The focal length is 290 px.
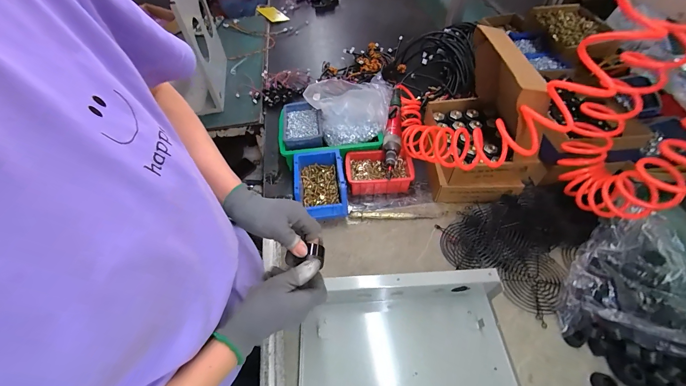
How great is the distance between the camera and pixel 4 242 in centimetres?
15.4

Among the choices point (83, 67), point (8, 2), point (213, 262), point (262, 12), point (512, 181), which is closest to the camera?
point (8, 2)

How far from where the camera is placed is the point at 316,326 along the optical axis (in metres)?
0.491

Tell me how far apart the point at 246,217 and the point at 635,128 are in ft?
2.513

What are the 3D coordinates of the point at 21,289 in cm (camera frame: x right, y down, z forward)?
(-17.6, 5.3, 15.9)

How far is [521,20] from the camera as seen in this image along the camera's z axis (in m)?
1.053

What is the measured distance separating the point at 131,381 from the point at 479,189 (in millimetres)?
626

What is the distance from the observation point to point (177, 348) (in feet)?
0.928

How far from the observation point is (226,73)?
1.022 m

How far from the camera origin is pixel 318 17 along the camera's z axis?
1.313m

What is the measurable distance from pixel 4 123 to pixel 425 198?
0.635m

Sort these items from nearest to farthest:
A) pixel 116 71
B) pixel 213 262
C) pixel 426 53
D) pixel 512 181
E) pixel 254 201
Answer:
1. pixel 116 71
2. pixel 213 262
3. pixel 254 201
4. pixel 512 181
5. pixel 426 53

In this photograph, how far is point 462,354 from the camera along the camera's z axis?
0.460m

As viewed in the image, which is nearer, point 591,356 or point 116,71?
point 116,71

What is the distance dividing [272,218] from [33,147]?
25.3cm

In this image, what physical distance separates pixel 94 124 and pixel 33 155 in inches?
1.80

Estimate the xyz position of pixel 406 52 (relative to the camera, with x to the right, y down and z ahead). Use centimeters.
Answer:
(21.5, -47.3, 98.2)

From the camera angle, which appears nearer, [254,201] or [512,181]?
[254,201]

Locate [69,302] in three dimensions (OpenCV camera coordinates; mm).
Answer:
(-168, 67, 179)

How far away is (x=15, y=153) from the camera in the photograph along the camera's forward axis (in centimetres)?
15.7

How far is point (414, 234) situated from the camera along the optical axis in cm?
61.6

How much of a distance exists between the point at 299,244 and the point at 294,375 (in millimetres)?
233

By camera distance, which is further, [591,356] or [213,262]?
[591,356]
